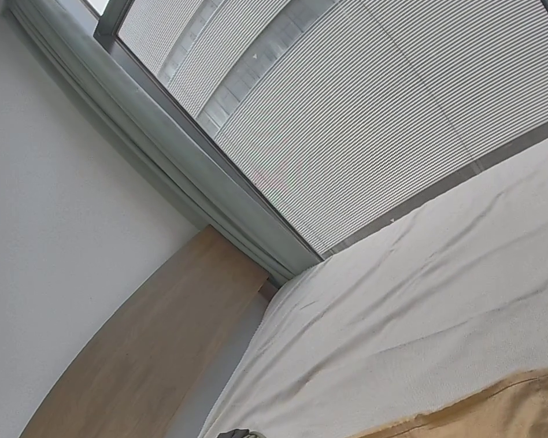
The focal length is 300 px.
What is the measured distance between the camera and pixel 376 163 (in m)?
1.169

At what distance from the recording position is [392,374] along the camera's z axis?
1.411ft

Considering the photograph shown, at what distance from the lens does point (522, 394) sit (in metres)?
0.198

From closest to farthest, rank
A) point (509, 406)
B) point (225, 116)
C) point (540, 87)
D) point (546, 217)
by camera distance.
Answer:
point (509, 406) → point (546, 217) → point (540, 87) → point (225, 116)

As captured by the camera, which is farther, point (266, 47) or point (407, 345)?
point (266, 47)

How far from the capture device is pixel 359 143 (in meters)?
1.171

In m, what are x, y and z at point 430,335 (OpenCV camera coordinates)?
(0.261, 0.191, 0.432)

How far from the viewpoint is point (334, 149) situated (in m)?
1.231

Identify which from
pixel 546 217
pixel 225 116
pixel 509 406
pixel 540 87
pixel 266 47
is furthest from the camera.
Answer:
pixel 225 116

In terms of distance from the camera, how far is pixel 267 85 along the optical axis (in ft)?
4.138

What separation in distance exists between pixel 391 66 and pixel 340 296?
0.823 meters

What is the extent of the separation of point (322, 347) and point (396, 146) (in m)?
0.806

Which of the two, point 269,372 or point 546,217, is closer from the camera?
point 546,217

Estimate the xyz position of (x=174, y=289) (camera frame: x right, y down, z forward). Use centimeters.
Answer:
(-41.7, 26.7, 125.4)

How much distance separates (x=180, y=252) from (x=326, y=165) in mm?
725

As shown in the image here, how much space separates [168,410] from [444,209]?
1143 millimetres

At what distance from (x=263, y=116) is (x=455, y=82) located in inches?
29.81

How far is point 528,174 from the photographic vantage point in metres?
0.613

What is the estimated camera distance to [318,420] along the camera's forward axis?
0.483m

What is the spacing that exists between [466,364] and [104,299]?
48.56 inches

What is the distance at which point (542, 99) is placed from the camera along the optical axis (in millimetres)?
776

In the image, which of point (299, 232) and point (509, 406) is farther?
point (299, 232)

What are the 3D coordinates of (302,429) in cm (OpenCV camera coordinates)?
(3.3, 40.6, 50.2)
